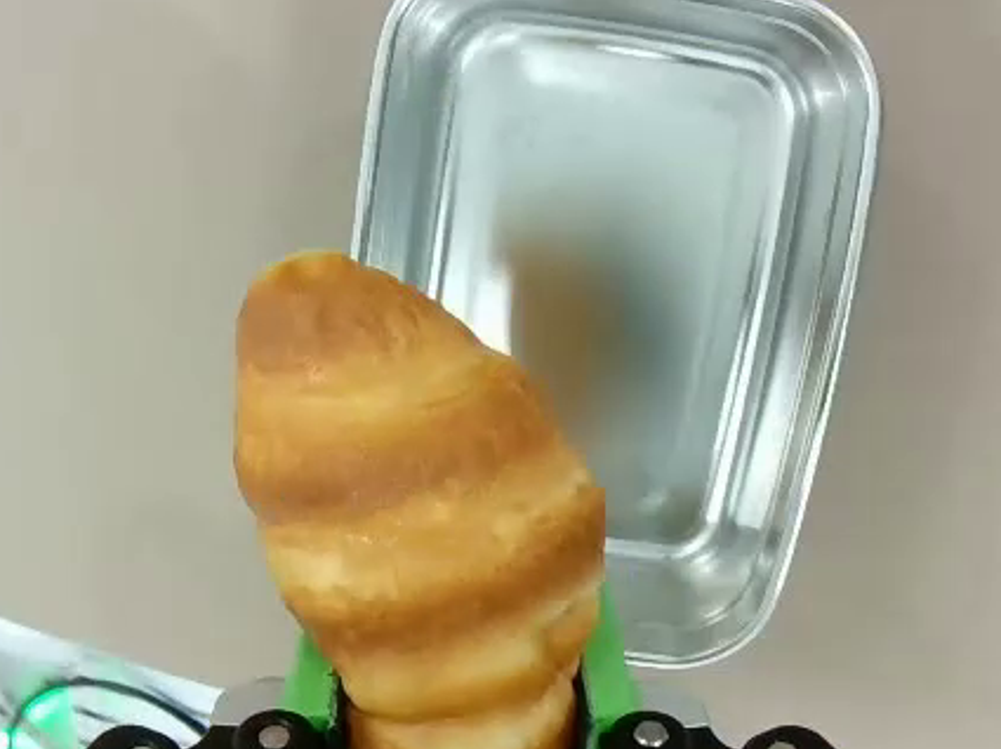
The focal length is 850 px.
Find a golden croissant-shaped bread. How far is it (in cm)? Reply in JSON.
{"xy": [418, 491], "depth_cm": 10.6}
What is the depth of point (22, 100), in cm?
27.9
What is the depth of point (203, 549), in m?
0.311
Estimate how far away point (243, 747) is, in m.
0.095
